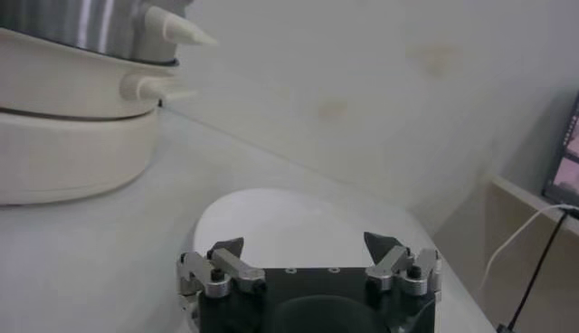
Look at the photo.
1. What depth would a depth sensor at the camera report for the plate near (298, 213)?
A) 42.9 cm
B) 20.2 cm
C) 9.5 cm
A
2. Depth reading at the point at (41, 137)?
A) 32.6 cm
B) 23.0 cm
B
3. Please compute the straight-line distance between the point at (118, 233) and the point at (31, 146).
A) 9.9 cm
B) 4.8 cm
A
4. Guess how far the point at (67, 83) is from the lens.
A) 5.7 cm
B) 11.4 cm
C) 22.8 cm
C
